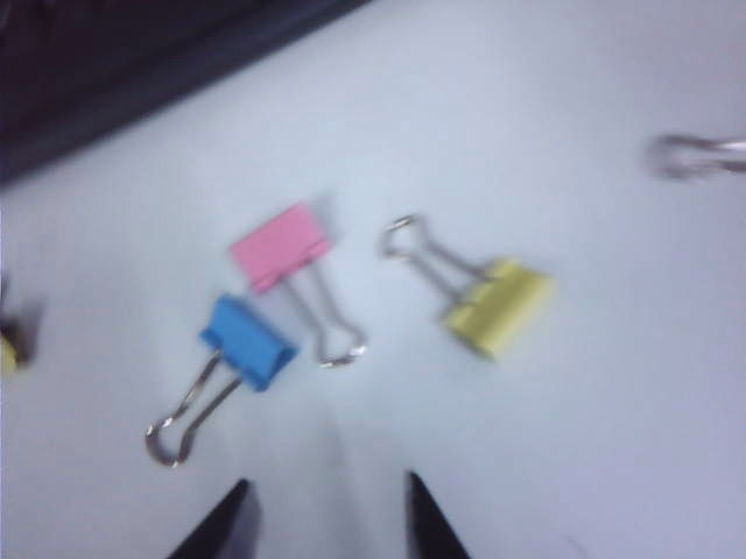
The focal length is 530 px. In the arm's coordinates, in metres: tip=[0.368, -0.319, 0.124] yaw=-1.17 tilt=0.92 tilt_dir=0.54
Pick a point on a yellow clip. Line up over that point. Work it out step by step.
Yellow clip: at (502, 306)
Going straight down, the gripper lands at: (378, 497)
Gap right in the picture ≈ 0.034 m
Gap up in the picture ≈ 0.047 m
Picture right, in the arm's axes = (cos(yaw), sin(yaw)) = (cos(-1.17), sin(-1.17)) = (0.390, -0.921)
Picture up, in the arm's axes = (-sin(yaw), cos(yaw)) = (0.921, 0.390)
Move = gap right * picture right + gap up * picture up = 0.034 * (0.390, -0.921) + 0.047 * (0.921, 0.390) = (0.057, -0.013) m
Target = tip + move = (0.368, -0.319) + (0.057, -0.013) = (0.425, -0.332) m
Distance to move = sqrt(0.057^2 + (-0.013)^2) = 0.058 m
Lined up before moving (within 0.02 m)? 0.058 >= 0.02, so no
